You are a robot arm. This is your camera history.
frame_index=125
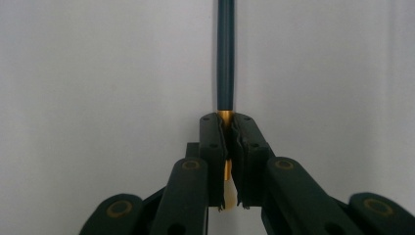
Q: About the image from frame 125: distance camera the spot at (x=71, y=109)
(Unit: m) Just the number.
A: 0.107
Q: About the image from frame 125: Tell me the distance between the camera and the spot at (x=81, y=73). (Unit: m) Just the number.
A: 0.103
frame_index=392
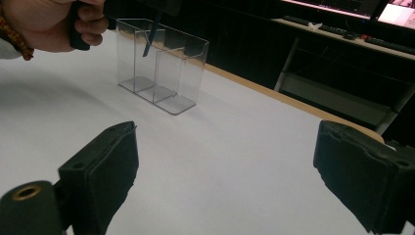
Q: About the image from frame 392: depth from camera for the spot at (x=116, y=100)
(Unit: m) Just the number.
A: 0.310
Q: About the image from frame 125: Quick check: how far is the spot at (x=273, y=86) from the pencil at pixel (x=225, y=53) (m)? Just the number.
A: 0.029
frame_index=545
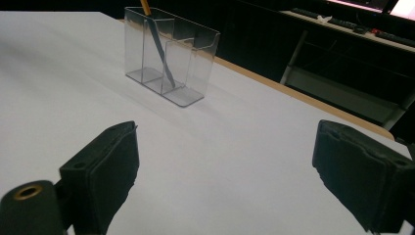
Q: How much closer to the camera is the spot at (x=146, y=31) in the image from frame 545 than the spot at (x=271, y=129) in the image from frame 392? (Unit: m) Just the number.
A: 0.053
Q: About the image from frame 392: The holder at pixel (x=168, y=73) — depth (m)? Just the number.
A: 0.281
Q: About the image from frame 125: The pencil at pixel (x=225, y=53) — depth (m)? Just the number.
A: 0.100
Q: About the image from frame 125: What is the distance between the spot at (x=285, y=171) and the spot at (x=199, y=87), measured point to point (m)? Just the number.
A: 0.059
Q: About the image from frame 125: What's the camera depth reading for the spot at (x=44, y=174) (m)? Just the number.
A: 0.113
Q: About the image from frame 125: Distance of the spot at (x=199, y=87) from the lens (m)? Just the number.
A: 0.105
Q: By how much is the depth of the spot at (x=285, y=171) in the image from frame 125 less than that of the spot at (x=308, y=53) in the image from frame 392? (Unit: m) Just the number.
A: 1.492
